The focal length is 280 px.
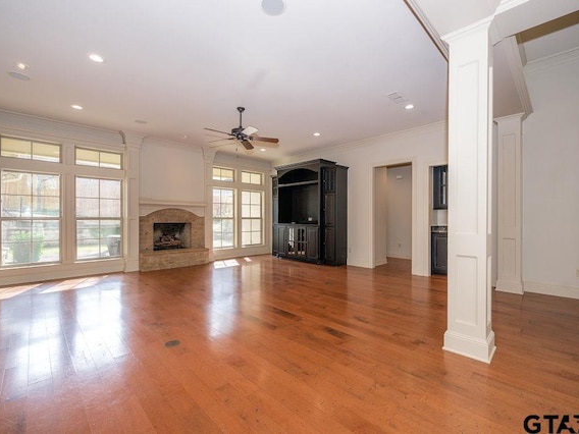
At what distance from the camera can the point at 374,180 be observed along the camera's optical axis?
21.9 feet

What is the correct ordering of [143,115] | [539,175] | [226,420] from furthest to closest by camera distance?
[143,115] > [539,175] > [226,420]

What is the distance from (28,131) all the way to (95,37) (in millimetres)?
3813

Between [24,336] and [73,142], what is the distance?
433 cm

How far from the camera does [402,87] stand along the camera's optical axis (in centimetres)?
392

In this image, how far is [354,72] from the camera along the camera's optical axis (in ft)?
11.6

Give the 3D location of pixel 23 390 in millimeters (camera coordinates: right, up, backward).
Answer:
(-1893, -1243, -2052)

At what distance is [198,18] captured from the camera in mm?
2669

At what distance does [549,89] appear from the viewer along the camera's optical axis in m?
4.16

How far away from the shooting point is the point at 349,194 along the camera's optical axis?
711cm

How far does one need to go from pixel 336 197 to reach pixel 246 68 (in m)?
4.00

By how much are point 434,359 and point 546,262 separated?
3.40m

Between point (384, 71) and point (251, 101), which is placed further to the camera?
point (251, 101)

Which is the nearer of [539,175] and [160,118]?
[539,175]

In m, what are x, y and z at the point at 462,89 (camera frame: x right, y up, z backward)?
(1.54, 1.14, -2.42)

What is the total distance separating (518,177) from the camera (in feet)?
14.2

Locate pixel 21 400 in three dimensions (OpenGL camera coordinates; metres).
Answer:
(-1.80, -1.24, -1.94)

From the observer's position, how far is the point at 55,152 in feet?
18.8

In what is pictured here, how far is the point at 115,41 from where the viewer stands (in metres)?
3.02

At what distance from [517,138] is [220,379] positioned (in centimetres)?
533

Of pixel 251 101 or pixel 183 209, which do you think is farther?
pixel 183 209

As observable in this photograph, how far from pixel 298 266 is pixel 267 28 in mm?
5130

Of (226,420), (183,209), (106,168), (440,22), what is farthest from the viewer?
(183,209)
